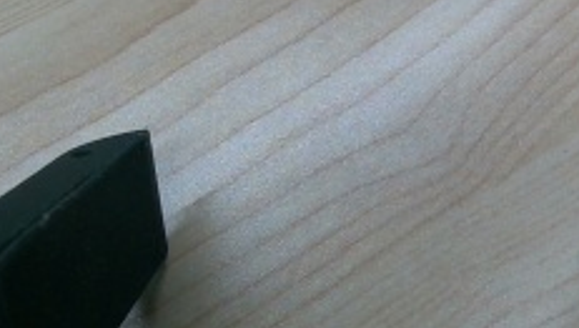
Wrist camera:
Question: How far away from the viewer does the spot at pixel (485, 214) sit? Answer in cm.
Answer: 11.5

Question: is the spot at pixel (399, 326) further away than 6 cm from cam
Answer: yes

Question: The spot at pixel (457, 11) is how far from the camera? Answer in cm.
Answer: 13.6

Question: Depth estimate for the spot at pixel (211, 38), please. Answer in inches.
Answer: 5.5

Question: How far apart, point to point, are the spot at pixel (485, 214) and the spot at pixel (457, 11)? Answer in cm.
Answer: 5.5

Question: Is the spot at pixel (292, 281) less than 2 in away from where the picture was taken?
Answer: no

